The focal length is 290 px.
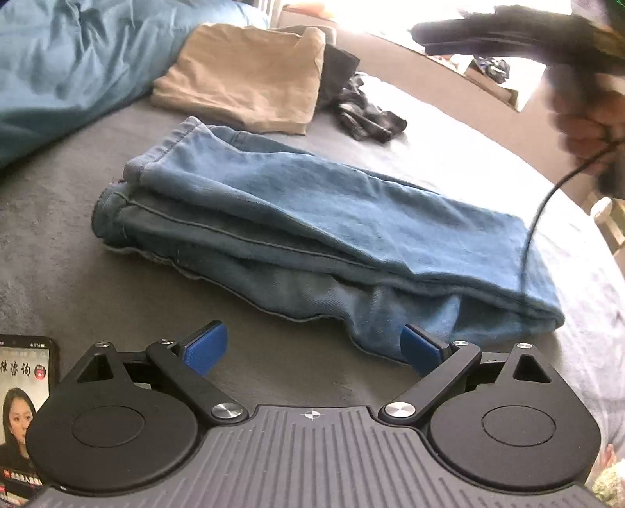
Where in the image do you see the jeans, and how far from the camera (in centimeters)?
(312, 234), 17.8 centimeters

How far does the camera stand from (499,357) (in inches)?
3.18

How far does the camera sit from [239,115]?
1.055 feet

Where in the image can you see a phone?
(23, 406)

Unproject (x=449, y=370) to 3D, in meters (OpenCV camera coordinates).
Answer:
(0.040, 0.033, 0.074)

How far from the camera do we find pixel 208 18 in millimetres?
409

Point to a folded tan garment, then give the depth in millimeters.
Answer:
(242,74), 385 millimeters

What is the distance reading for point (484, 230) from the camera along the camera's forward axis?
0.907 ft

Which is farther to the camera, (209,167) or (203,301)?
(209,167)

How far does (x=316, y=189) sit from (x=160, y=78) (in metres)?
0.32

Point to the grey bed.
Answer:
[58,242]

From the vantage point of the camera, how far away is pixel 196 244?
0.17m

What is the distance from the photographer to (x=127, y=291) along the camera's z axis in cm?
16.7

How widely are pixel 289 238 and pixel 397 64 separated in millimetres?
1524

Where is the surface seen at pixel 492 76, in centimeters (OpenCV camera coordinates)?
(104.5, -104.7, 122.9)

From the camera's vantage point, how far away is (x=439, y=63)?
1188 mm

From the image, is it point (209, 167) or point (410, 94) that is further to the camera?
point (410, 94)

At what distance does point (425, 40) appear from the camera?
12.6 cm

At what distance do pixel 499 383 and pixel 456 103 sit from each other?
165.6 cm

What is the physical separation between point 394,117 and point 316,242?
1.346 feet
